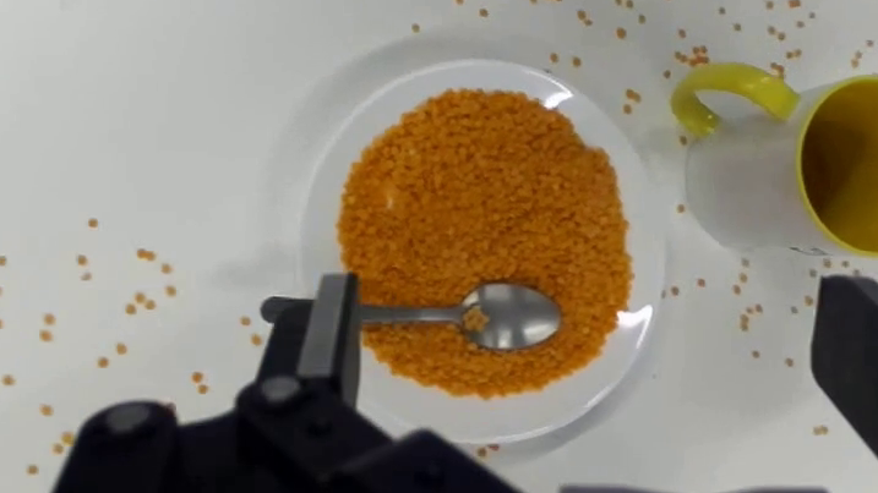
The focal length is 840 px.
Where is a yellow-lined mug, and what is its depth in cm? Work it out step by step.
Location: (779, 173)
Edges: (804, 253), (818, 87)
Size in pixels = sqrt((818 - 804)**2 + (253 - 87)**2) = 167 px
Real size ~ 7.7 cm
Distance from the camera = focal length * real size / size in pixels = 840 * 7.7 / 167 = 38.7 cm
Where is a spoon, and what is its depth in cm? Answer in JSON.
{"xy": [510, 317], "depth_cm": 41.5}
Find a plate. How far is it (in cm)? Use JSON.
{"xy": [506, 420], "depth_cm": 41.2}
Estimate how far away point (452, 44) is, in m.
0.431
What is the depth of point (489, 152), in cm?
40.8
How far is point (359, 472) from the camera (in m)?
0.093
